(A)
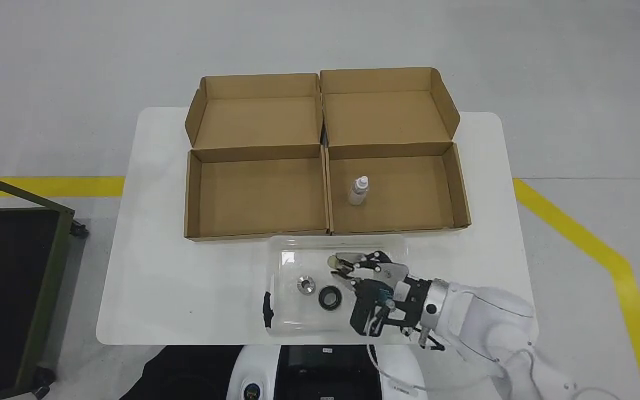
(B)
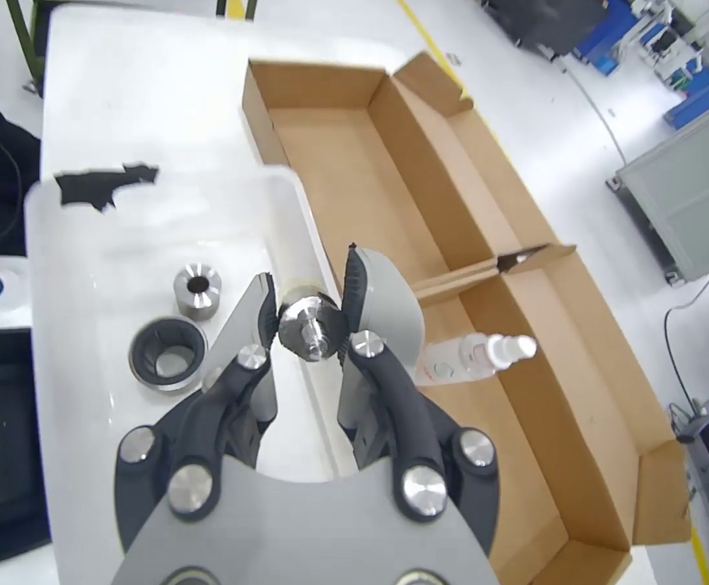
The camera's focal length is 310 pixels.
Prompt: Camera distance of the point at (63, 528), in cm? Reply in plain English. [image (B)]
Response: The distance from the camera to the point at (63, 528) is 19.6 centimeters.

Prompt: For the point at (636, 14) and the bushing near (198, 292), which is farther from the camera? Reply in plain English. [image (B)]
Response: Comparing the point at (636, 14) with the bushing near (198, 292), the object at greater depth is the point at (636, 14).

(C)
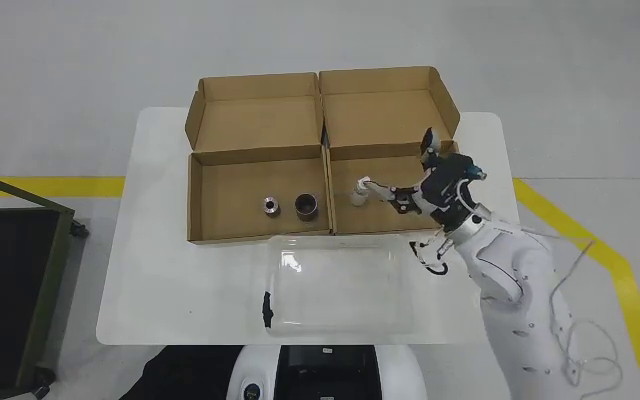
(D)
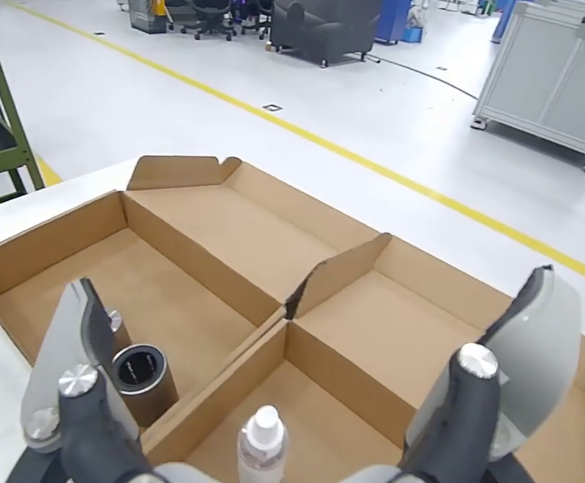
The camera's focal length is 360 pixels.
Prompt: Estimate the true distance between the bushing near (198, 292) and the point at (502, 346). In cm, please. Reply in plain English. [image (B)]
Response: Measured point to point, the bushing near (198, 292) and the point at (502, 346) are 24.9 centimeters apart.

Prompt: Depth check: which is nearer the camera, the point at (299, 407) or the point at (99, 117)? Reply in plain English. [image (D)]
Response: The nearer to the camera, of the point at (299, 407) and the point at (99, 117), is the point at (299, 407).

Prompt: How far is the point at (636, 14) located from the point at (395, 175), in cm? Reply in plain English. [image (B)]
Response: Taking depth into account, the point at (636, 14) and the point at (395, 175) are 490.8 centimeters apart.

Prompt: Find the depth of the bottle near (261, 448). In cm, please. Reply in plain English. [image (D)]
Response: Judging by eye, the bottle near (261, 448) is 24.0 centimeters from the camera.

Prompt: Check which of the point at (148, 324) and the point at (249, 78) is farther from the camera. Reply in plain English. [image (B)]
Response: Checking the point at (148, 324) against the point at (249, 78), the farther from the camera turns out to be the point at (249, 78).

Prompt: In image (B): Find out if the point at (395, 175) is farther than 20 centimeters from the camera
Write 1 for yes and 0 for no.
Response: 1

